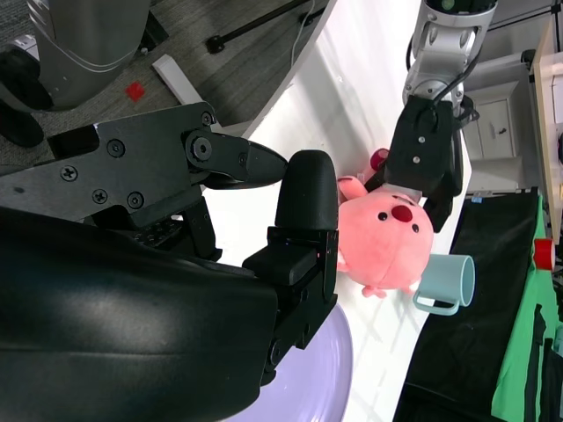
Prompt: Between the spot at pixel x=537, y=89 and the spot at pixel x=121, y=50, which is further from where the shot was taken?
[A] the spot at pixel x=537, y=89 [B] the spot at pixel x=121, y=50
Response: [A] the spot at pixel x=537, y=89

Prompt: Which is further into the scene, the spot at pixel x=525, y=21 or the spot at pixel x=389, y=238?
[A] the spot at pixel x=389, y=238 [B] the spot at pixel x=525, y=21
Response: [B] the spot at pixel x=525, y=21

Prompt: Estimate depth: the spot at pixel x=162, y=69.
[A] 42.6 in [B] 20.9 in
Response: [A] 42.6 in

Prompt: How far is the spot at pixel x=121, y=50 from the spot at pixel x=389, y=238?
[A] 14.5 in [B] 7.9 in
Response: [A] 14.5 in

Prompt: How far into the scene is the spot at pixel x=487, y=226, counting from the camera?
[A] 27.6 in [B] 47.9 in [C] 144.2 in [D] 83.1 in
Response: [B] 47.9 in

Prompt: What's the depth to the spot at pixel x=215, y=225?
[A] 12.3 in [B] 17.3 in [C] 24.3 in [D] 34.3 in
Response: [A] 12.3 in

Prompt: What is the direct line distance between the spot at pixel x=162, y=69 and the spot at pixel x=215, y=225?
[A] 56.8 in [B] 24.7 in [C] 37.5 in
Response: [C] 37.5 in

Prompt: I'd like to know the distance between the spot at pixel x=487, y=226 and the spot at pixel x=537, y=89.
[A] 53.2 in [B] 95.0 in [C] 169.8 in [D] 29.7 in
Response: [A] 53.2 in

